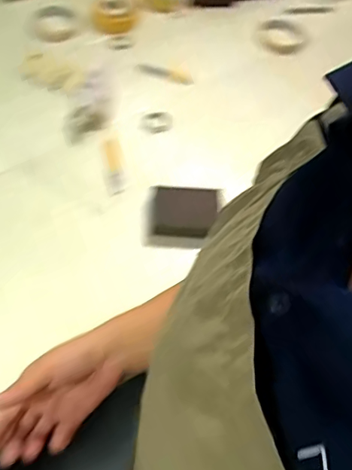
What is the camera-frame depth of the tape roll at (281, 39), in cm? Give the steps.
Edges: (258, 36), (306, 36)
Real size across the view ~ 8.2 cm
Apparent size = 306 - 258 = 48 px
Focal length ~ 480 px
Distance = focal length * real size / apparent size = 480 * 8.2 / 48 = 82.0 cm
